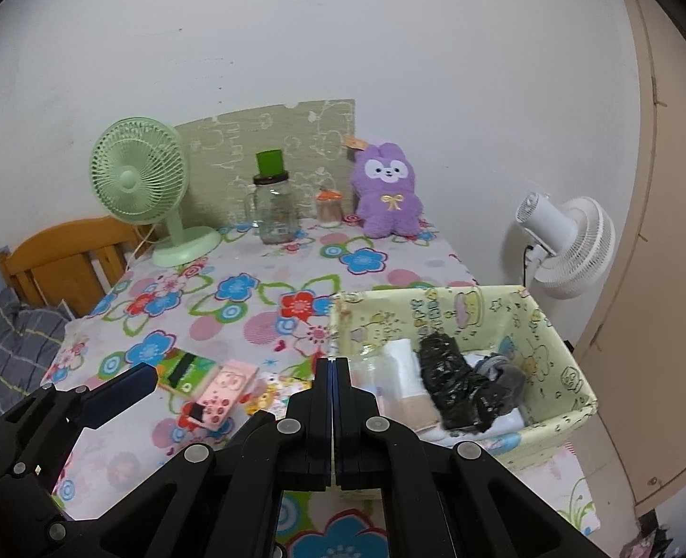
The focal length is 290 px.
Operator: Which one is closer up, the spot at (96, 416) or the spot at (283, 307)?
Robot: spot at (96, 416)
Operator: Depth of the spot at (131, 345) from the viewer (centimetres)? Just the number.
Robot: 34.1
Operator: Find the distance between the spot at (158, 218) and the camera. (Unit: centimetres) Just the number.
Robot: 47.8
